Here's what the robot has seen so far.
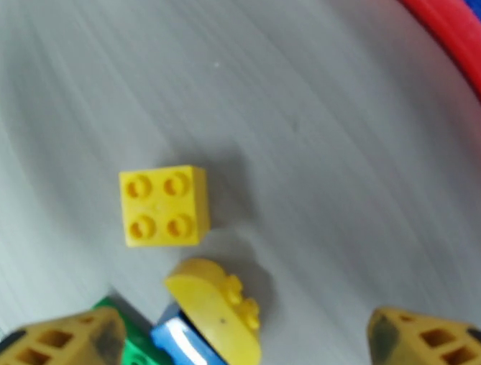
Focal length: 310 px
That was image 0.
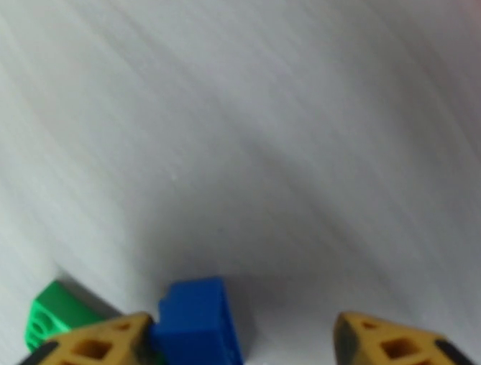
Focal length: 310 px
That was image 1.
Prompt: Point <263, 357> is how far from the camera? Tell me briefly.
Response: Somewhere near 4.5 inches.

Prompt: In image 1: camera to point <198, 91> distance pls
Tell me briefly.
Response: The depth is 3.7 inches.

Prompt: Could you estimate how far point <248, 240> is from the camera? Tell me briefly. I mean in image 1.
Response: Roughly 4.1 inches.

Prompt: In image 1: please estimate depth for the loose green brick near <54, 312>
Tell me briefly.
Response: Maybe 3.6 inches.

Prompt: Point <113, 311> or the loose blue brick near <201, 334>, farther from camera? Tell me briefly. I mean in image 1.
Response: That's point <113, 311>.

